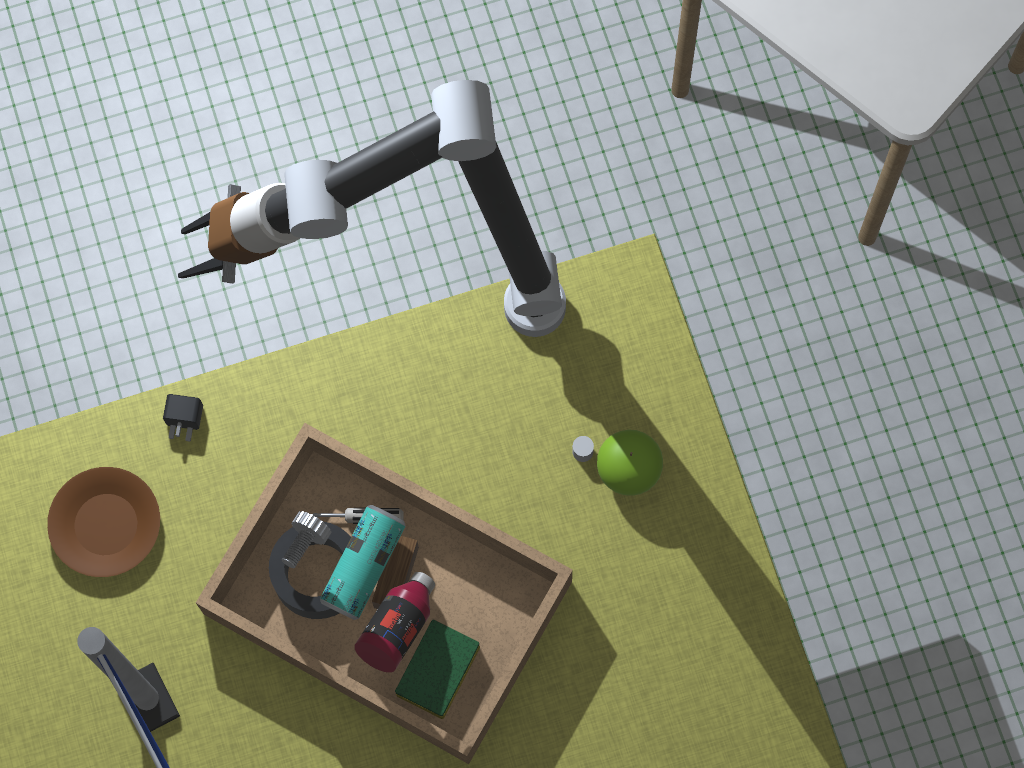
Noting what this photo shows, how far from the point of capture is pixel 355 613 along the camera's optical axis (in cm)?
304.8

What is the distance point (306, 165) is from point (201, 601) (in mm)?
691

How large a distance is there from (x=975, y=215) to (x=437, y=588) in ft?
4.13

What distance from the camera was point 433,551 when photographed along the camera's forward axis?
315.7 centimetres

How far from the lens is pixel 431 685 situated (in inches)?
121.28

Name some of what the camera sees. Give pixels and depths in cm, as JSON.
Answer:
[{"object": "bolt", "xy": [306, 535], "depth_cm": 308.1}, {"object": "bottle", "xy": [396, 624], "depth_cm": 302.5}]

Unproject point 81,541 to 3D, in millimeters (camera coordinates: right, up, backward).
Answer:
(-540, -197, -3165)

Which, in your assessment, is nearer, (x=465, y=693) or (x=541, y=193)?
(x=465, y=693)

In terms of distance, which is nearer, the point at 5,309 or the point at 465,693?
the point at 465,693

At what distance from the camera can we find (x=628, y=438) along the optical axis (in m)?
3.12

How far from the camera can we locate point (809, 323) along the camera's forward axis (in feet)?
12.81

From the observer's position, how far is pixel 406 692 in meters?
3.08

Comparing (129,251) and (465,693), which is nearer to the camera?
(465,693)

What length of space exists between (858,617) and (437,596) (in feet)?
2.90

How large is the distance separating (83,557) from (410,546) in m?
0.41

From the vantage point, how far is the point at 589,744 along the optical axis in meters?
3.09

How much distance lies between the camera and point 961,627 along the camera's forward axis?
3.77 meters

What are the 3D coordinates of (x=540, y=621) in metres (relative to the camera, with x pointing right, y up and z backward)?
(0.035, -0.288, -3.059)
